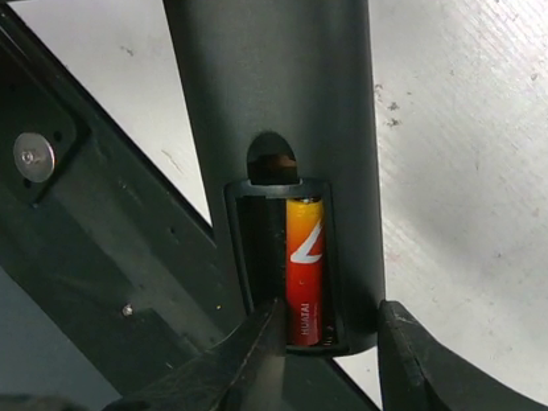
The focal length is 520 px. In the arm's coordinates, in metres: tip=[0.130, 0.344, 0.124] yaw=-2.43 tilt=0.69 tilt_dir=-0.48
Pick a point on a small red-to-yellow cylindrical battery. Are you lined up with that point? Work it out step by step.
Small red-to-yellow cylindrical battery: at (304, 225)
Where the gripper would land, going straight down: (330, 308)
Offset right in the image ≈ -0.004 m
Offset up in the image ≈ 0.026 m
Image right, in the arm's axes = (cos(yaw), sin(yaw)) = (cos(-2.43), sin(-2.43)) = (-0.757, -0.653)
Image up, in the arm's axes = (-sin(yaw), cos(yaw)) = (0.653, -0.757)
Move = offset right * image right + offset up * image up = -0.004 * (-0.757, -0.653) + 0.026 * (0.653, -0.757) = (0.020, -0.017) m
New position = tip + move = (0.130, 0.344) + (0.020, -0.017) = (0.150, 0.327) m
Distance to move = sqrt(0.020^2 + (-0.017)^2) = 0.026 m
Lined up (within 0.02 m)? 0.026 >= 0.02, so no
